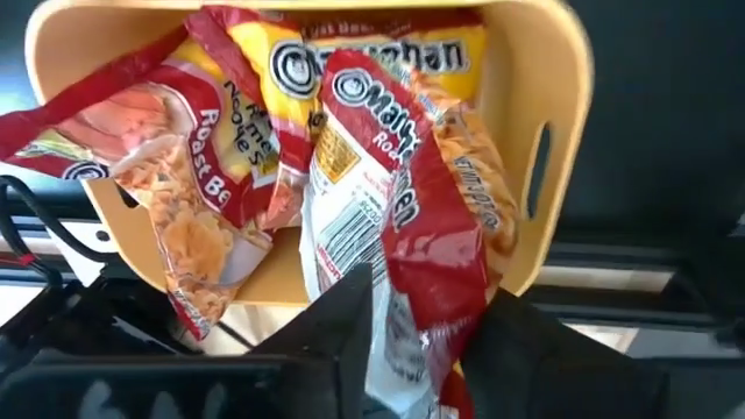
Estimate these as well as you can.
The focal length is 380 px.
lateral and vertical end effector move to the red noodle packet located at [402, 234] (cm; positive means left and up): 0.5, 2.5
